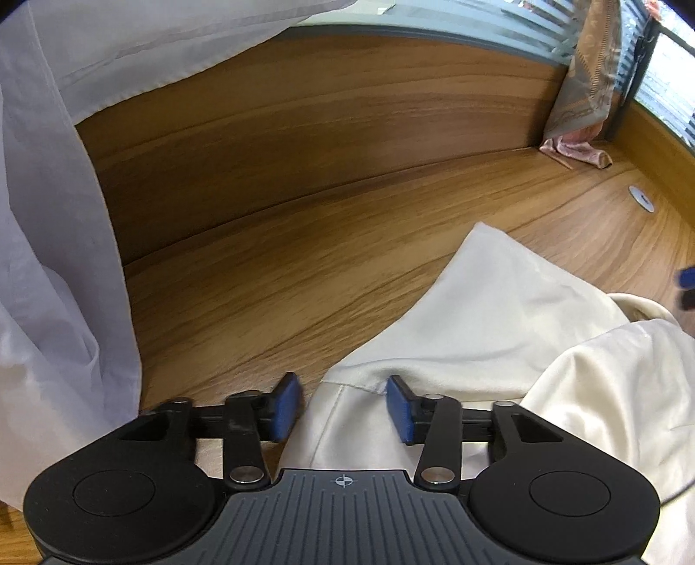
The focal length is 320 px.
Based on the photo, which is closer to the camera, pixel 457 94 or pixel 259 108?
pixel 259 108

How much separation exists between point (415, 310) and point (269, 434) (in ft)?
0.405

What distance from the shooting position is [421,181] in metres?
0.276

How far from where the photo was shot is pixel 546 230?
0.840 feet

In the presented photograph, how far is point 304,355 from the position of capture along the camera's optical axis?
6.84 inches

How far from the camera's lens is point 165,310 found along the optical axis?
181 mm

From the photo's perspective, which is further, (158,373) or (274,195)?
(274,195)

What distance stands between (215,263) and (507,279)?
0.655ft

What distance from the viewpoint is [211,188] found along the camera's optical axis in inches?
7.75

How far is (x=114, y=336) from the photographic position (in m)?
0.132

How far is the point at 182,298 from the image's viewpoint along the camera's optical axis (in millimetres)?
187

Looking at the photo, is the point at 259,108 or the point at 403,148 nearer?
the point at 259,108

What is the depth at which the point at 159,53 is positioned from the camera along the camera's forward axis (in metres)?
0.101

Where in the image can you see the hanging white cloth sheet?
(56, 244)

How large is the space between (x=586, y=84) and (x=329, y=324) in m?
0.406

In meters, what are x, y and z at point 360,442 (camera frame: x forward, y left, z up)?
(0.133, -0.005, -0.065)

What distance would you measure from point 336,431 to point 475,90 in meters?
0.301

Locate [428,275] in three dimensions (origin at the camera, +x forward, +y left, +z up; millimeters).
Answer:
(213, -53, 13)
